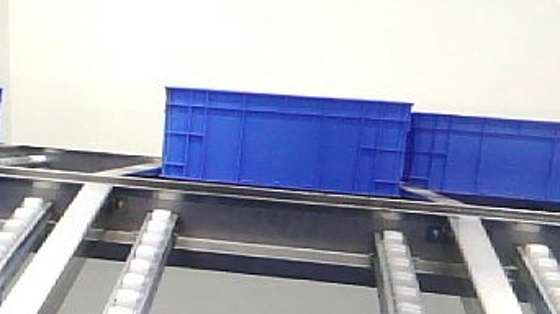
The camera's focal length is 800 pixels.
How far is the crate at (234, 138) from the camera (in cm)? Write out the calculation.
True size ≈ 41.6 cm
Opposite edges: (166, 134), (403, 150)
Apparent size = √((403 - 166)² + (150 - 134)²) = 238 px
Depth = focal length × true size / apparent size = 800 × 41.6 / 238 = 139.8 cm
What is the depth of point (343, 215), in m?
1.067
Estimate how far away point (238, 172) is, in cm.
145.6
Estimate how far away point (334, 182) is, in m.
1.436
